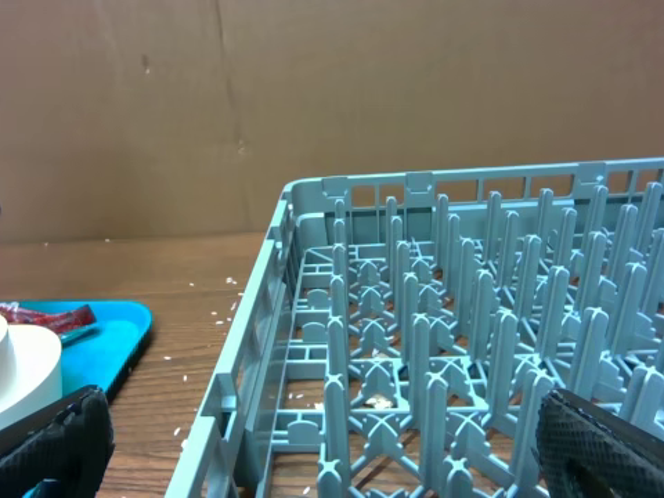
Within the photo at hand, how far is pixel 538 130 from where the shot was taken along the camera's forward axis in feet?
1.842

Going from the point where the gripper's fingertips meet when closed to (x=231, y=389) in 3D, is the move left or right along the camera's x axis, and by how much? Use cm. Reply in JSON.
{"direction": "left", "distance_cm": 4.6}

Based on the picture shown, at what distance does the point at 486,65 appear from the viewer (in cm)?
52.9

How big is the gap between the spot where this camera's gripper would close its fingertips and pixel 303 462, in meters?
0.216

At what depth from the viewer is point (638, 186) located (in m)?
0.519

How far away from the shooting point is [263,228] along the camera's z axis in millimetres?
635

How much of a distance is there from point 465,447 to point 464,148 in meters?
0.408

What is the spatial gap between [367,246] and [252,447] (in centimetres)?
30.2

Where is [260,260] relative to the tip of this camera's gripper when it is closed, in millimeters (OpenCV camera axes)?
(-45, -27, 200)

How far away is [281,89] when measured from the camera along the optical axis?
54.7cm

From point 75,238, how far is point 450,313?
1.812 feet

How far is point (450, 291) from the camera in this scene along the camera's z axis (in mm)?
445

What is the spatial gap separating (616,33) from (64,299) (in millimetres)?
698

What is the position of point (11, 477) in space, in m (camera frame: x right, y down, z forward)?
(-0.048, 0.034, 0.065)

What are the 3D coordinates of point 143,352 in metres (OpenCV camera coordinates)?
(-0.174, 0.095, 0.410)

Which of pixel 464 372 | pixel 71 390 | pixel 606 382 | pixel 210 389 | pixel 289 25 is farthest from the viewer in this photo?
pixel 289 25

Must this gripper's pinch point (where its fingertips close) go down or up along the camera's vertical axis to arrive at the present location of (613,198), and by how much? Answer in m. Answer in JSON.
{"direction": "up", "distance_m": 0.087}

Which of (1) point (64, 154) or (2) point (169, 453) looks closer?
(2) point (169, 453)

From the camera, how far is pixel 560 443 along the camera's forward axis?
8.8 centimetres

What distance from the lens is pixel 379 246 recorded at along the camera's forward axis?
505mm

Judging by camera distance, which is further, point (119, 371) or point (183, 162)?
point (183, 162)

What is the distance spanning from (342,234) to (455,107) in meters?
0.221

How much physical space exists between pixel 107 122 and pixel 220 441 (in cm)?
51.1

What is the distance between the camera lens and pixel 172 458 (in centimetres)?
30.3

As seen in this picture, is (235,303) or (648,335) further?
(235,303)

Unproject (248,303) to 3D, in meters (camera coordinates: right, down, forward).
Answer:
(-0.048, 0.031, 0.258)

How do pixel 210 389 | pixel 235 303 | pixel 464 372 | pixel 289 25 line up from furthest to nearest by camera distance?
pixel 289 25 → pixel 235 303 → pixel 464 372 → pixel 210 389
